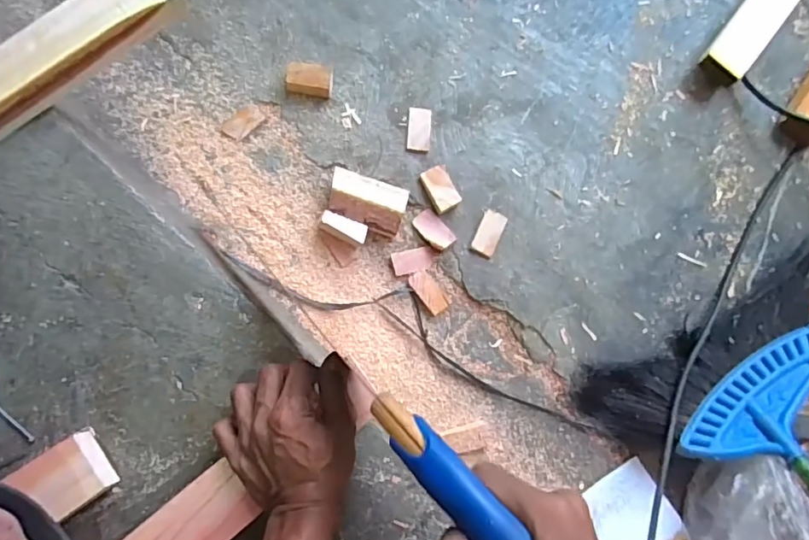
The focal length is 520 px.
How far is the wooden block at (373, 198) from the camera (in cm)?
64.1
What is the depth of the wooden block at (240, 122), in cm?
65.4
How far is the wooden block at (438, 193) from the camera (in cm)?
65.8
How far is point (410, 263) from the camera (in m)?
0.645
